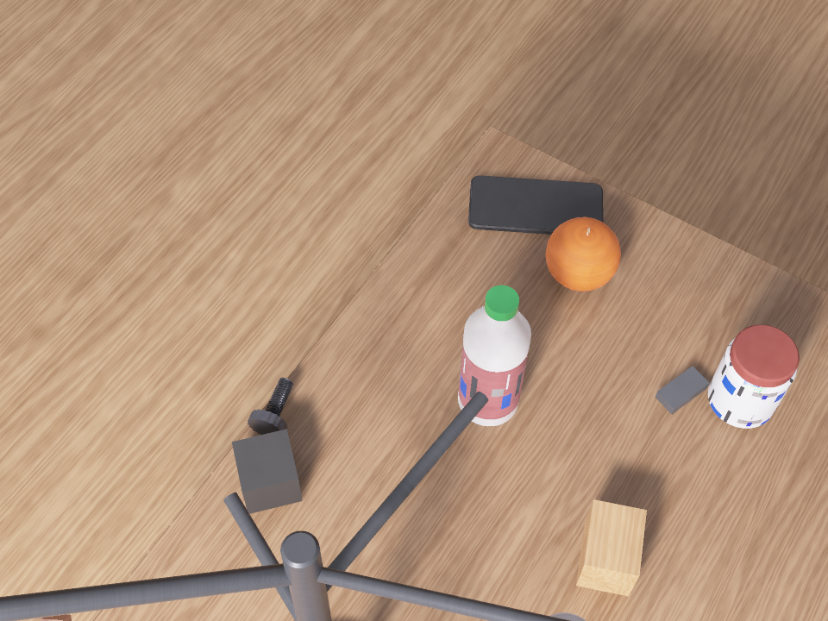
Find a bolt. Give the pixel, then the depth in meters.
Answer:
[272, 410], 1.159 meters

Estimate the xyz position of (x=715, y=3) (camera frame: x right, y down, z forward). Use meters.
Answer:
(0.613, -0.626, 2.380)

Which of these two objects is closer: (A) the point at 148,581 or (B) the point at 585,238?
(A) the point at 148,581

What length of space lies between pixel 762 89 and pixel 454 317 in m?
1.266

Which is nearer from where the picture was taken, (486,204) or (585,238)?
(585,238)

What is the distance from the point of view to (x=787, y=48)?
2.314 metres

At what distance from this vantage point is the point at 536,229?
130.1cm

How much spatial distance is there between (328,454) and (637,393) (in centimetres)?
32.3

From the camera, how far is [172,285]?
6.581 ft

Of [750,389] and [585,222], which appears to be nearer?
[750,389]

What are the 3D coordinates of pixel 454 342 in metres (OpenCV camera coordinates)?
(0.042, 0.034, 1.232)

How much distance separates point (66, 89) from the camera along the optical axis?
2.239m

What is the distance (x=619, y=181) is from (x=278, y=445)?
1.199 m

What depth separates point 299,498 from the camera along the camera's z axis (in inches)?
44.45

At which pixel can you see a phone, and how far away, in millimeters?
[530, 203], 1319 millimeters

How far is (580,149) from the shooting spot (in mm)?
2174

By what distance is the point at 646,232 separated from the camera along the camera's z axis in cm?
131.0

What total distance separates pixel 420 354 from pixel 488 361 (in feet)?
0.543

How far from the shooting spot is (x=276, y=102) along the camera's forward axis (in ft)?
7.307
